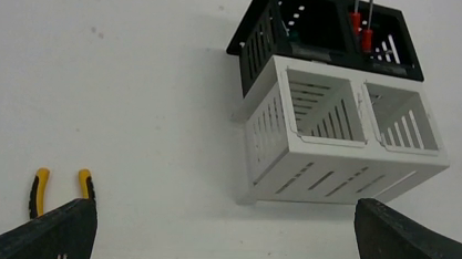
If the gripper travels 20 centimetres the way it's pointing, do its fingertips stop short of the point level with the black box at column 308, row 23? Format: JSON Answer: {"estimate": true}
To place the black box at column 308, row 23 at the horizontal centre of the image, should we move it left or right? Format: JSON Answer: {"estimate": "left"}
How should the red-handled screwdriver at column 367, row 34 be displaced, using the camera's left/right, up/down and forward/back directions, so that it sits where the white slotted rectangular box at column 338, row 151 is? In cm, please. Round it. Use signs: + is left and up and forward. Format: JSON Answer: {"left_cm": 6, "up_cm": -14, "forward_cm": -11}
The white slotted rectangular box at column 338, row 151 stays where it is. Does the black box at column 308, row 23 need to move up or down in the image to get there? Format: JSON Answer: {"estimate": "down"}
